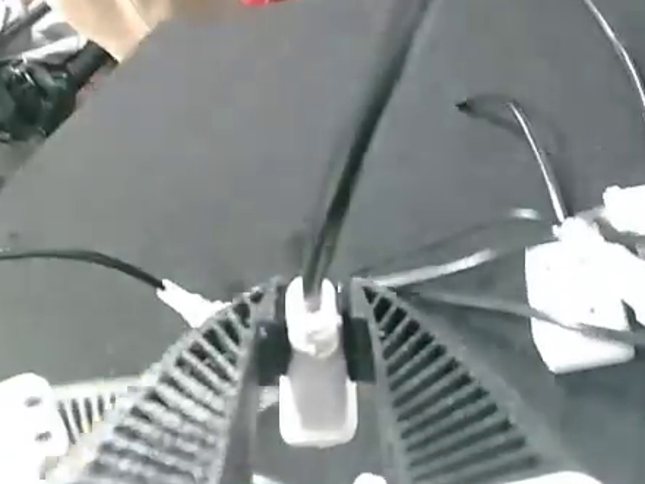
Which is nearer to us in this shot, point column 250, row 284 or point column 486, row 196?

Point column 486, row 196

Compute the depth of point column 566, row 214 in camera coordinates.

27.1 cm

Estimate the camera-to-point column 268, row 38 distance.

57.9 cm

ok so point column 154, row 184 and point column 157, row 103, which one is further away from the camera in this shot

Point column 157, row 103

